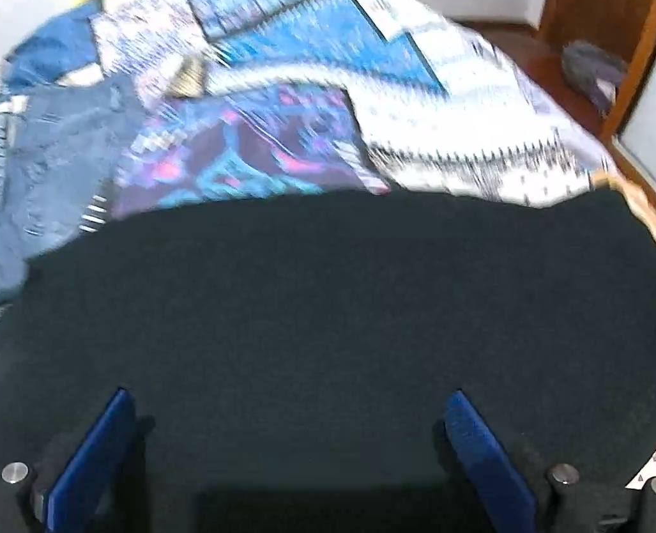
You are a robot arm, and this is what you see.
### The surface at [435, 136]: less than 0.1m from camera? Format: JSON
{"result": false}

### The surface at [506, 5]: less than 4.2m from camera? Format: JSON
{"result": true}

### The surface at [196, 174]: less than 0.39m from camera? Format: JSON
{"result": true}

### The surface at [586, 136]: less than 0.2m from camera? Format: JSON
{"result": false}

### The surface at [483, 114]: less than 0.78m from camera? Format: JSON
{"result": true}

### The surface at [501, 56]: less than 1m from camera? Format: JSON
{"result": true}

